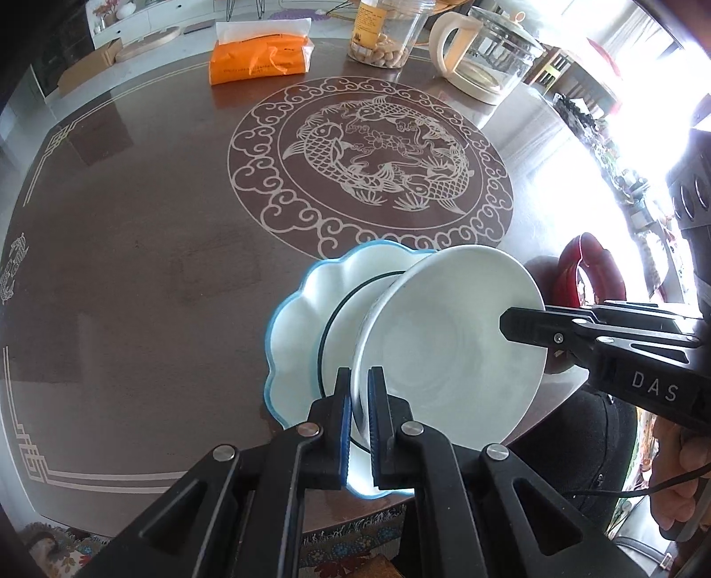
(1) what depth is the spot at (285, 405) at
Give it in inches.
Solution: approximately 5.9in
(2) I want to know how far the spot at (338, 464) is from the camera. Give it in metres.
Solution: approximately 0.067m
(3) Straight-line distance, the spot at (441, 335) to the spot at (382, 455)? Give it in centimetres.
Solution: approximately 10.5cm
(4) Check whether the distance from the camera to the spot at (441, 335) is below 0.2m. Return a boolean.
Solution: true
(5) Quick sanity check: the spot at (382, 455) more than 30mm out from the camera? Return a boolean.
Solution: true
